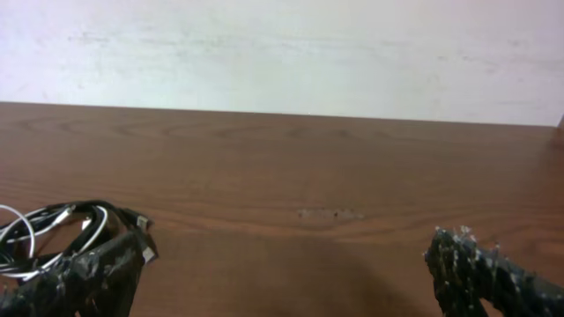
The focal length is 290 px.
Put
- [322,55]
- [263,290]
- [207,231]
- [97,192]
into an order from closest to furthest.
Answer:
1. [263,290]
2. [207,231]
3. [97,192]
4. [322,55]

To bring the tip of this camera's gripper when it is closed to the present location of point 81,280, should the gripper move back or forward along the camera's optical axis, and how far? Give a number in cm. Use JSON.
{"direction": "back", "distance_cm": 2.9}

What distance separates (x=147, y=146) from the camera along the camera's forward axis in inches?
19.24

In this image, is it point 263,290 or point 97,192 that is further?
point 97,192

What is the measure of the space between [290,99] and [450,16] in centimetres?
32.5

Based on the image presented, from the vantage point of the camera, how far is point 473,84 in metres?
0.563

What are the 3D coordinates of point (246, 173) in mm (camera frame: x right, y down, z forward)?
(-49, 24, 428)

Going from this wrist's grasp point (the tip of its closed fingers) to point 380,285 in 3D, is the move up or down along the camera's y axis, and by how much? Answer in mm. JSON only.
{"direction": "down", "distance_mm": 88}

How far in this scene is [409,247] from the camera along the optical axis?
31.1cm

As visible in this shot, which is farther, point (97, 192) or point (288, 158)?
point (288, 158)

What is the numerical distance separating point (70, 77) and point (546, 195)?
87.7 centimetres

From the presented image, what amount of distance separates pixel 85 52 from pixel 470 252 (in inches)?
28.12

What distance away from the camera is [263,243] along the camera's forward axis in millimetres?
314

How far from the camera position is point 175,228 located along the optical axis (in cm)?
33.0

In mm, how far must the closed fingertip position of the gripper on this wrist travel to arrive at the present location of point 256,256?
216

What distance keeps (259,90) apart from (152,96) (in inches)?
9.23

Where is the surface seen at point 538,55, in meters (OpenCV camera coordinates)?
(0.484, -0.189, 0.529)

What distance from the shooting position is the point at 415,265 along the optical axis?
0.292 m

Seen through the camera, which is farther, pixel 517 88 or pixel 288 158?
pixel 517 88

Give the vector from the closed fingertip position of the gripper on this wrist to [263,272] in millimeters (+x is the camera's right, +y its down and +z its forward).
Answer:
(-15, 79, 187)

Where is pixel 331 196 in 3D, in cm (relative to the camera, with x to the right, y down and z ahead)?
(7.0, 5.3, 38.5)

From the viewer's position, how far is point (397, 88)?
22.72 inches

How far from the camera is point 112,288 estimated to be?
0.079m

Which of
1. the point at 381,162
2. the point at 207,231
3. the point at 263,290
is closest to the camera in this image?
the point at 263,290

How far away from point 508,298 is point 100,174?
47.1 cm

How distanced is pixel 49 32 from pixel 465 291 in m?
0.757

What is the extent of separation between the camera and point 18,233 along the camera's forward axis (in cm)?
30.3
